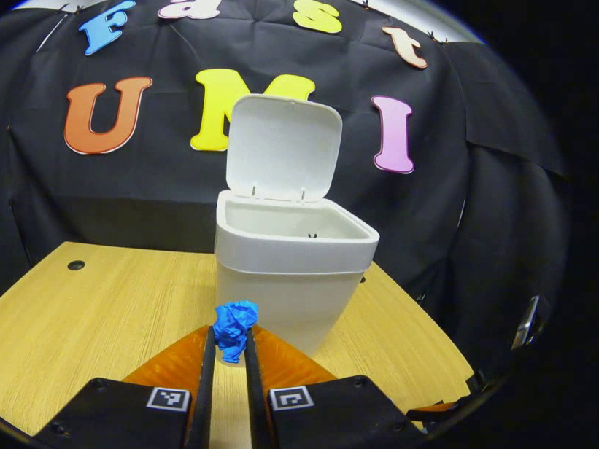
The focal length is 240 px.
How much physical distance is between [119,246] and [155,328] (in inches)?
17.99

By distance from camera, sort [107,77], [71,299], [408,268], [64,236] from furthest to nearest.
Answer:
1. [408,268]
2. [64,236]
3. [107,77]
4. [71,299]

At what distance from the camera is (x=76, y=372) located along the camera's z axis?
188 mm

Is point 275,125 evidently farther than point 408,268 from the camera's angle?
No

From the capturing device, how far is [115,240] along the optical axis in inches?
25.39

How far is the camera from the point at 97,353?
26.2 cm

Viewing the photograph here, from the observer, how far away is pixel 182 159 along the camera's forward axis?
64.9 cm

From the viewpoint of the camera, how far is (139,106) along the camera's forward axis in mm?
533

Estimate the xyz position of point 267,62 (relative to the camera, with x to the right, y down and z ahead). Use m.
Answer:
(-0.058, -0.636, 0.624)

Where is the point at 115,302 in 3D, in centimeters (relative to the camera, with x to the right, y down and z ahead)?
(-44.7, 23.0, 42.1)

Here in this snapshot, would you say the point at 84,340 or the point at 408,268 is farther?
the point at 408,268

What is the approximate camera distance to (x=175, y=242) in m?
0.733

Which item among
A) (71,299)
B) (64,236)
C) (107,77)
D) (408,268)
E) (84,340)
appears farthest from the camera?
(408,268)

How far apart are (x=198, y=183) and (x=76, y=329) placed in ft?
1.993

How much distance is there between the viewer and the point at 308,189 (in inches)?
18.39

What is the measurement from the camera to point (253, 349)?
0.102 meters

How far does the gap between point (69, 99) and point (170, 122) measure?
1.432 ft

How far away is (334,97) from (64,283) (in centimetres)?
112.4

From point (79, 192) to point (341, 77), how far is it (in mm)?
1071

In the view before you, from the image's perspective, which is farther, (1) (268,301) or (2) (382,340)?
(2) (382,340)

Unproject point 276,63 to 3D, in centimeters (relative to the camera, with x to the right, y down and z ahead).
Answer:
(-2.6, -63.6, 63.3)

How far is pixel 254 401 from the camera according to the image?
0.198 ft

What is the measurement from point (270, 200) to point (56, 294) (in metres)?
0.636
